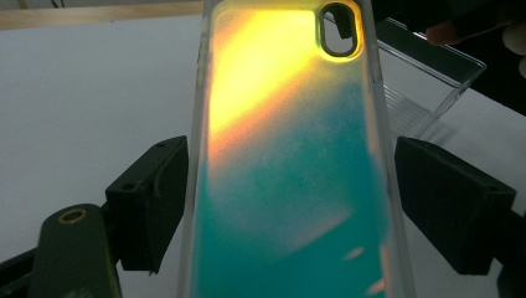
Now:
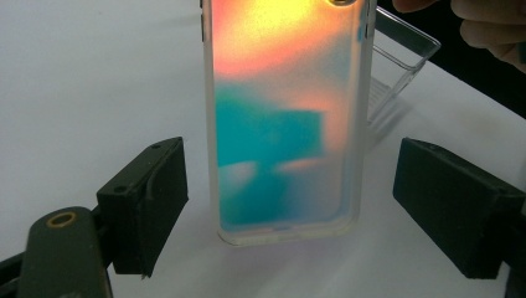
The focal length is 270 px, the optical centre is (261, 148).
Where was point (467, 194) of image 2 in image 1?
on the gripper
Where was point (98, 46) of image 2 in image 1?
[147, 65]
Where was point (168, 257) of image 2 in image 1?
hidden
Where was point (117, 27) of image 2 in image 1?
[164, 50]
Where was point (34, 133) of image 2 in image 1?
[86, 139]
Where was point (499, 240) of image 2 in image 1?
on the gripper
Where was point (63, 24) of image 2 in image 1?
[118, 46]
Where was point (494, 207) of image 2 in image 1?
on the gripper
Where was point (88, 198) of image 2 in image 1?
hidden
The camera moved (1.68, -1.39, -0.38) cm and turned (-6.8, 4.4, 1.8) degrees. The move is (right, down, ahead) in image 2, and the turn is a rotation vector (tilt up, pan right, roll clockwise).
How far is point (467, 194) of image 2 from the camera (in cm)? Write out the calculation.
Same point in image 1: it moves with the camera, so can't triangulate
Depth: about 7.5 cm
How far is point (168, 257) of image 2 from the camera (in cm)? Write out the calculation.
Same point in image 1: hidden, so can't triangulate
Depth: about 15.9 cm
